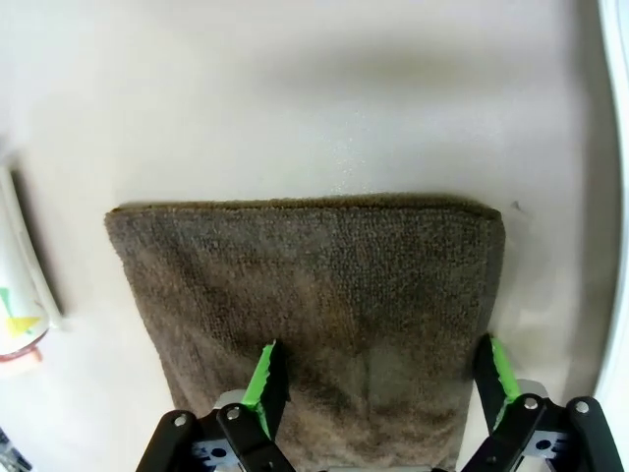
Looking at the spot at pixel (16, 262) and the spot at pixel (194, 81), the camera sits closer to the spot at pixel (194, 81).
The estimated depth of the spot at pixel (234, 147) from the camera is 12.8 cm.
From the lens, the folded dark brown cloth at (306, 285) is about 13.3 cm away.
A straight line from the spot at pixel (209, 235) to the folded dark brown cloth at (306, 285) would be 4.2 cm long.
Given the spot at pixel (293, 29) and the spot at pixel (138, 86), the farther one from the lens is the spot at pixel (138, 86).
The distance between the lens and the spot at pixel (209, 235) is 13.5 cm.
